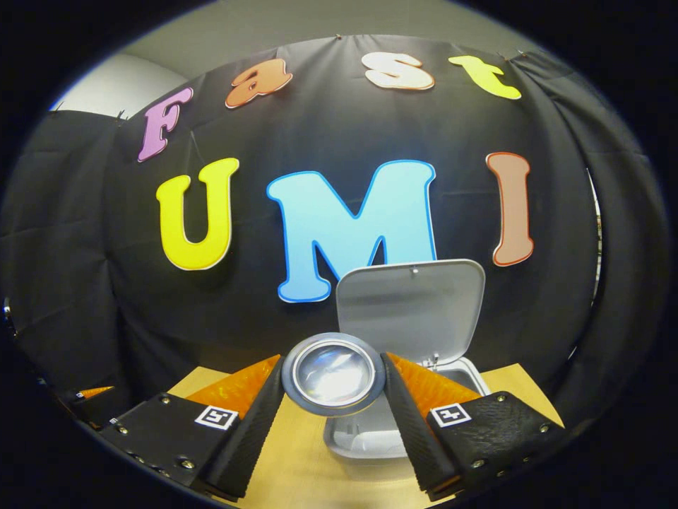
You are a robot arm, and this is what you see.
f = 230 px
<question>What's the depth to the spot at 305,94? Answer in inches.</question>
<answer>Roughly 16.8in from the viewpoint.</answer>
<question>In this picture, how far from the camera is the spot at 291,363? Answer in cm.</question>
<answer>Its depth is about 11.4cm.</answer>
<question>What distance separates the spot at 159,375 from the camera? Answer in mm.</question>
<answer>It's roughly 548mm from the lens.</answer>
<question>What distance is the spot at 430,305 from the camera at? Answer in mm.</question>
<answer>Approximately 263mm.</answer>
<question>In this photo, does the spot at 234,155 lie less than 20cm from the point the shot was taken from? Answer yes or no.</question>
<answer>no</answer>
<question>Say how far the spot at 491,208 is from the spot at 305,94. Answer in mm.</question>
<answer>Approximately 535mm.</answer>
